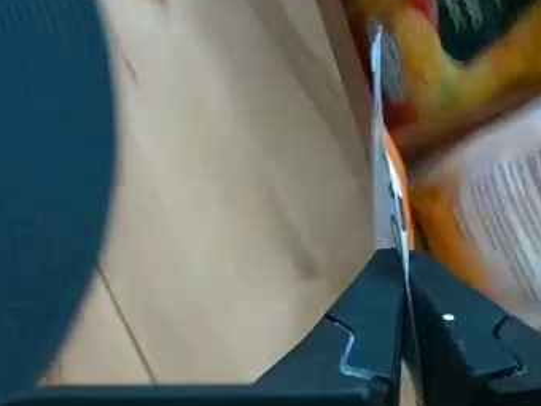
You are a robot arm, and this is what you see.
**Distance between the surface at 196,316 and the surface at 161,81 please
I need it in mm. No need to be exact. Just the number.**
107

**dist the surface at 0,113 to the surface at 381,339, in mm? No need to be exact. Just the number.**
252

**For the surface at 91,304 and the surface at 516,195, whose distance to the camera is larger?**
surface at 91,304

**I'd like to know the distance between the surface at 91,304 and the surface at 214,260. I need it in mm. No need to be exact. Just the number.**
60

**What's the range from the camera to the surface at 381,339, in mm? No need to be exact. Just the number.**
66

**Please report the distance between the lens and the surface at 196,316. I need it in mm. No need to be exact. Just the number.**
234

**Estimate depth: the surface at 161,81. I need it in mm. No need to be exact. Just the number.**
248

